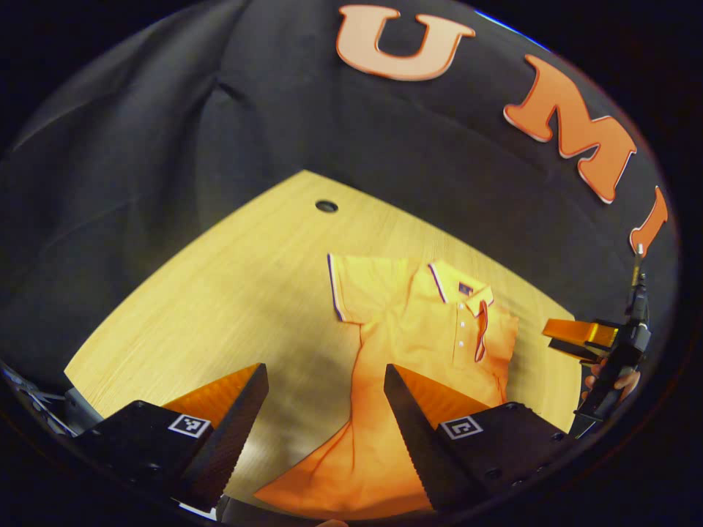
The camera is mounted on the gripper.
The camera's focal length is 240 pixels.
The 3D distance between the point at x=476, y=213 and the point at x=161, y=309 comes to sixty-nine centimetres.
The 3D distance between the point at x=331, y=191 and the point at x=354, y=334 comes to forty centimetres.
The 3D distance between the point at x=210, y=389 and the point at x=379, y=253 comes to thirty-nine centimetres.
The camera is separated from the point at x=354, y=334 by thirty-one centimetres.
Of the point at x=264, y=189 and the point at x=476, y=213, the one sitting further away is the point at x=264, y=189.
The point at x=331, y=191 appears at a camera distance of fifty-six centimetres.
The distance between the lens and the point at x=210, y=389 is nine centimetres.
